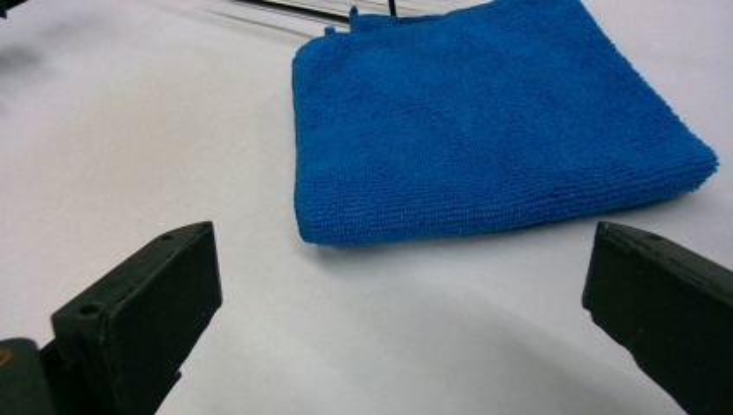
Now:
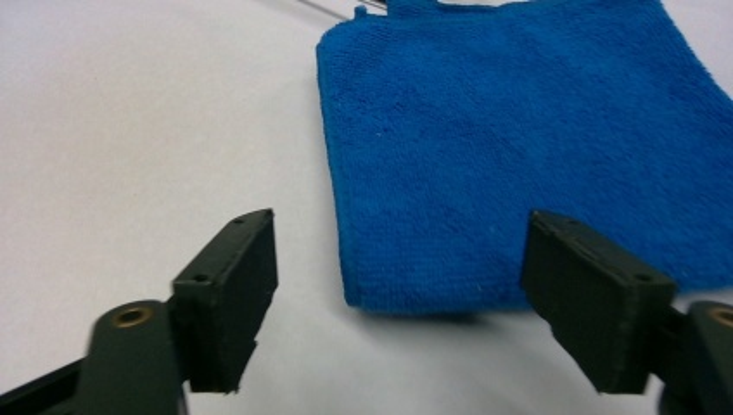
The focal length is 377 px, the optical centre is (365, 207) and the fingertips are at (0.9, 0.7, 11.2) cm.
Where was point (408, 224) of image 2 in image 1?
[348, 174]
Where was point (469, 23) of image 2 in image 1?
[418, 29]
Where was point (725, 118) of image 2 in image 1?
[620, 76]
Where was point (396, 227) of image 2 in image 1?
[338, 177]
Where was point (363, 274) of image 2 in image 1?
[311, 211]
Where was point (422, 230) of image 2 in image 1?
[358, 178]
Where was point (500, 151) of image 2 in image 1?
[434, 121]
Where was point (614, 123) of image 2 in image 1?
[531, 91]
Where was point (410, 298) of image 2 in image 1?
[348, 228]
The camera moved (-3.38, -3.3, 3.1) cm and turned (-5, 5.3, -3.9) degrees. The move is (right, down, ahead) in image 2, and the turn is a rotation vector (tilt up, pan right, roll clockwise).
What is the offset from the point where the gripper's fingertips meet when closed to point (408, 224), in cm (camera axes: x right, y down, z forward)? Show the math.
Same point in image 1: (348, 174)
Lens distortion: small
Corrected for the turn = (348, 174) rotated by (5, -5.3, 3.9) degrees = (316, 138)
Shift in x = 316 − 408 = -92 px
Pixels from centre = 316 − 365 = -49 px
Depth = (focal length × move right − pixels from centre × move ahead) ÷ shift = (377 × (-3.38) − (-49) × 3.1) ÷ (-92) = (-1274.26 − (-151.9)) ÷ (-92) = -1122.36 ÷ (-92) = 12.2 cm
Right of the camera = (x − centre x) × depth ÷ focal length = (408 − 365) × 12.2 ÷ 377 = 1.4 cm
Down from the camera = (y − centre y) × depth ÷ focal length = (224 − 207) × 12.2 ÷ 377 = 0.6 cm
From the fingertips = (right, down, depth) − fingertips = (1.4, 0.6, 12.2) − (0.9, 0.7, 11.2) = (0.5, -0.1, 1.0) cm
Is that point where the fingertips would close? maybe
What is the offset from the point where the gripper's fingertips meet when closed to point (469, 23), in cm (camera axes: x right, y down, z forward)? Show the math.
Same point in image 1: (418, 29)
Lens distortion: small
Corrected for the turn = (418, 29) rotated by (5, -5.3, 3.9) degrees = (398, -8)
Shift in x = 398 − 469 = -71 px
Pixels from centre = 398 − 365 = 33 px
Depth = (focal length × move right − pixels from centre × move ahead) ÷ shift = (377 × (-3.38) − 33 × 3.1) ÷ (-71) = (-1274.26 − 102.3) ÷ (-71) = -1376.56 ÷ (-71) = 19.4 cm
Right of the camera = (x − centre x) × depth ÷ focal length = (469 − 365) × 19.4 ÷ 377 = 5.4 cm
Down from the camera = (y − centre y) × depth ÷ focal length = (23 − 207) × 19.4 ÷ 377 = -9.5 cm
From the fingertips = (right, down, depth) − fingertips = (5.4, -9.5, 19.4) − (0.9, 0.7, 11.2) = (4.5, -10.2, 8.2) cm
Is that point where the fingertips would close? no
